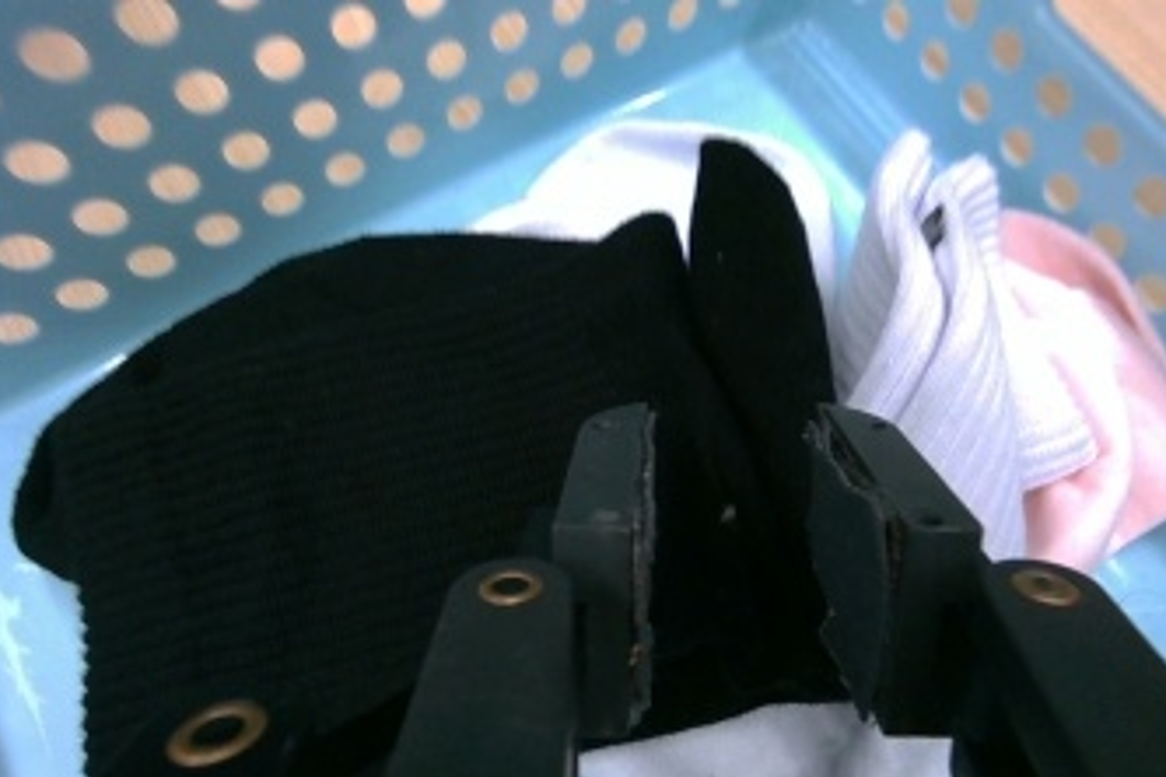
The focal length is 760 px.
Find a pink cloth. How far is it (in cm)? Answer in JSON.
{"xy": [1101, 505], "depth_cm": 14.5}
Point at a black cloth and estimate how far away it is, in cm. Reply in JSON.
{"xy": [306, 460], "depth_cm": 13.8}
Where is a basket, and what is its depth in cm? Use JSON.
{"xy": [166, 141], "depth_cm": 14.2}
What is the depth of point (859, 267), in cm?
13.4
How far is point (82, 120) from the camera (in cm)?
13.0
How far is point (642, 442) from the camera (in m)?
0.093
